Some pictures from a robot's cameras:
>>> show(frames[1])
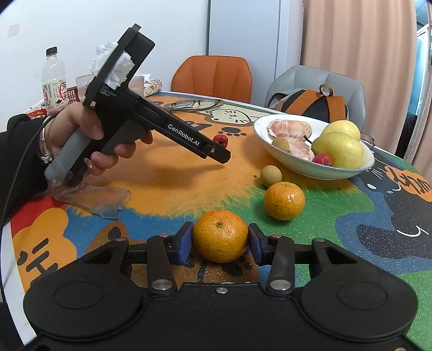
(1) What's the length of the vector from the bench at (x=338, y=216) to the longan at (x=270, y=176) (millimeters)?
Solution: about 91 mm
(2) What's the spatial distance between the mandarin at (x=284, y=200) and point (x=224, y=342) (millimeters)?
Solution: about 150 mm
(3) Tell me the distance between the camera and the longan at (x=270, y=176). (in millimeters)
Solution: about 224 mm
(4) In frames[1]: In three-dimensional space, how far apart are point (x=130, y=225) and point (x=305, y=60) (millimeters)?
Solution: about 1575 mm
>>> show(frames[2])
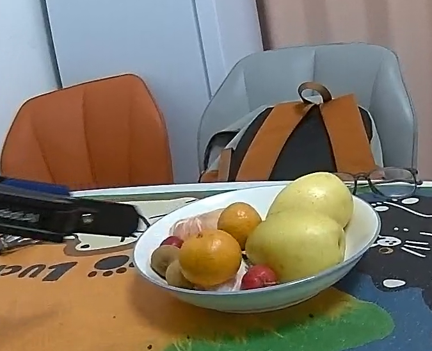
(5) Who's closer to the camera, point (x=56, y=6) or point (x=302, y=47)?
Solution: point (x=302, y=47)
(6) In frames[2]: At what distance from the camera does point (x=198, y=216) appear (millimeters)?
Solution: about 427 mm
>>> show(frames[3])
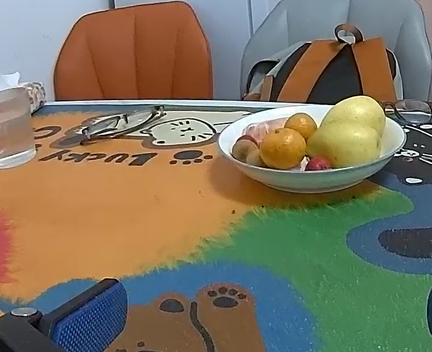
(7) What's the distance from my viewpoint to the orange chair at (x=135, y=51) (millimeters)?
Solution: about 1370 mm
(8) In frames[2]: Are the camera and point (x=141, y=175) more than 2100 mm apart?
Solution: no
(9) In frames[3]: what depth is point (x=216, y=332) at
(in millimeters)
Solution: about 298 mm
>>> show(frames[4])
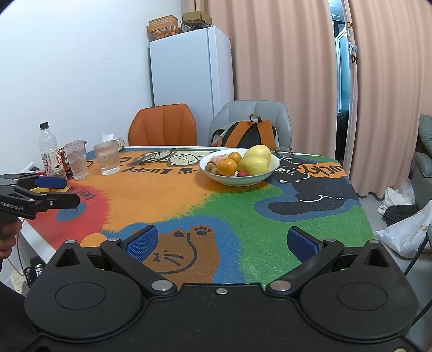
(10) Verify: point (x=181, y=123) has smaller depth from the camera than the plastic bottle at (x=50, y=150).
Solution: no
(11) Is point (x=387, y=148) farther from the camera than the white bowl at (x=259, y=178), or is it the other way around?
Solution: point (x=387, y=148)
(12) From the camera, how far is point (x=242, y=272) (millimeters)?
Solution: about 243 mm
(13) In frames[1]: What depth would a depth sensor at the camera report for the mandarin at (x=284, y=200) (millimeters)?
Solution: about 173 mm
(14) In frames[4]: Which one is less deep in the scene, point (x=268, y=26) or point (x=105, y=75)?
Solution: point (x=105, y=75)
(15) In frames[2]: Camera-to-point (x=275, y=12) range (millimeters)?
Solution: about 1578 mm
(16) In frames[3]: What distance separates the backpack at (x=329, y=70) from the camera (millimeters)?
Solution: about 960 mm
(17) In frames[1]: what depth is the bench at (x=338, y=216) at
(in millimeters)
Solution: about 196 mm
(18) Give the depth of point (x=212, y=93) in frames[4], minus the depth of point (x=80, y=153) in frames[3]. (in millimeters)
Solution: 626 mm
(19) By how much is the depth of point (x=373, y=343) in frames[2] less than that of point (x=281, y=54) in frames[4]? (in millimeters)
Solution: 1113 mm
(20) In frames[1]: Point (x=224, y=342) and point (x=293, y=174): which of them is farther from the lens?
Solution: point (x=293, y=174)
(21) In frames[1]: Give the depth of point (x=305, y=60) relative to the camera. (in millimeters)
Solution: about 1227 mm
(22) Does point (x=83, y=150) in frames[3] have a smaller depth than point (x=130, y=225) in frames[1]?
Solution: no
